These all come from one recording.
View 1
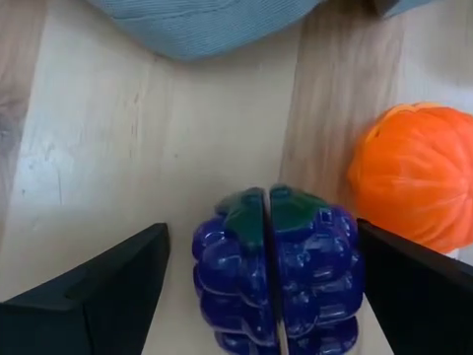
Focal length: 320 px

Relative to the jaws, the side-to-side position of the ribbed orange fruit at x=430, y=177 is 5.2 centimeters right.
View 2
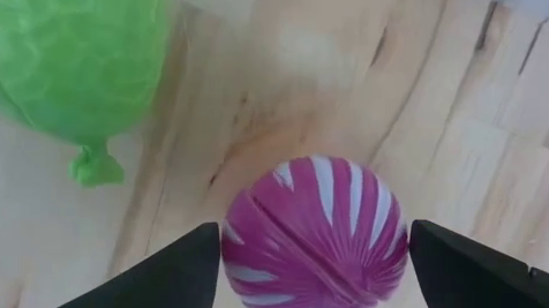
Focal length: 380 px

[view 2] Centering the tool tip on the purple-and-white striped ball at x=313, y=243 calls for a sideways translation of 0.2 centimeters left.
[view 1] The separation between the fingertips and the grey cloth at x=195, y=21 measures 7.1 centimeters.
